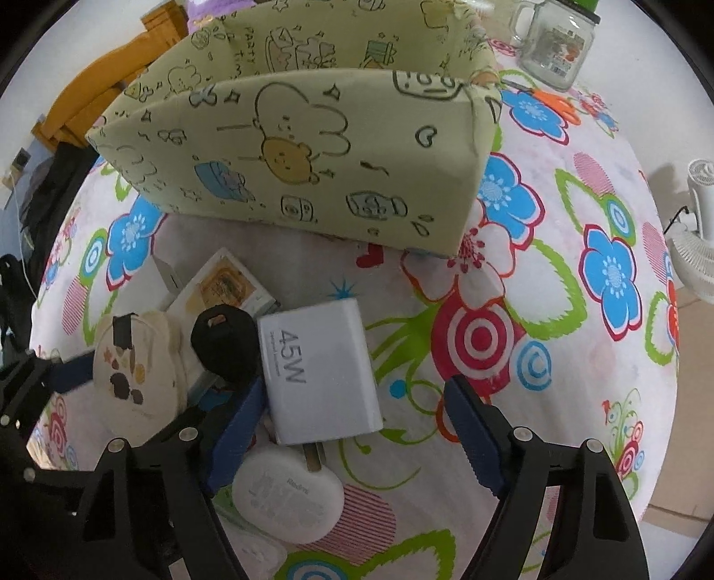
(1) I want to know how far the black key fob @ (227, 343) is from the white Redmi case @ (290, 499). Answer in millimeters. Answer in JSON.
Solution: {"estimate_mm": 77}
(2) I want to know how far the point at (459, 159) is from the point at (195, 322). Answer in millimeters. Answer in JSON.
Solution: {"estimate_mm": 133}
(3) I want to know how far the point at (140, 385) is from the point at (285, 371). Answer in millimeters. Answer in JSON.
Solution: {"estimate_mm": 81}
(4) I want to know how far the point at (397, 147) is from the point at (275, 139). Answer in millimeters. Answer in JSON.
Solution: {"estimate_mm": 39}
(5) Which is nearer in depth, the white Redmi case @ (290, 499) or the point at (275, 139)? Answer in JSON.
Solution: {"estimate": "point at (275, 139)"}
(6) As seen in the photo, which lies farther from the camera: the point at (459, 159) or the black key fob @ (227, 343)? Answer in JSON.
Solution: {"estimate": "black key fob @ (227, 343)"}
